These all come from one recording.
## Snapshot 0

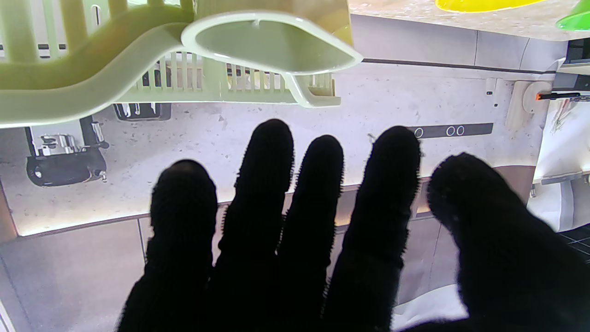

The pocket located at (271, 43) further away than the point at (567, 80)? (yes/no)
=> No
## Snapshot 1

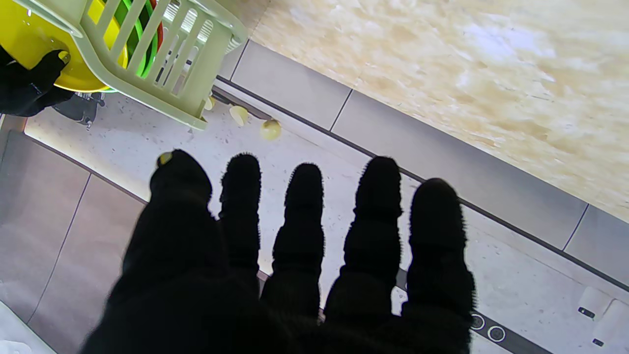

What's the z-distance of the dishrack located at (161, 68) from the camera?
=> 32.5 centimeters
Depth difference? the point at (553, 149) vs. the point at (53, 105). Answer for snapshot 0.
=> 164.0 centimeters
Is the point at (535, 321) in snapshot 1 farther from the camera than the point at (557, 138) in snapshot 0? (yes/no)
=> No
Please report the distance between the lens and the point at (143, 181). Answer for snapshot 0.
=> 50.5 centimeters
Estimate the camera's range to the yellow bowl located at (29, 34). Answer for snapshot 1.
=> 34.6 centimeters
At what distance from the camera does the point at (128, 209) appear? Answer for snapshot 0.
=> 51.0 centimeters
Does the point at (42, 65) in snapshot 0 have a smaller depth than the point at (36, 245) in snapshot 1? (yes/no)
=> Yes
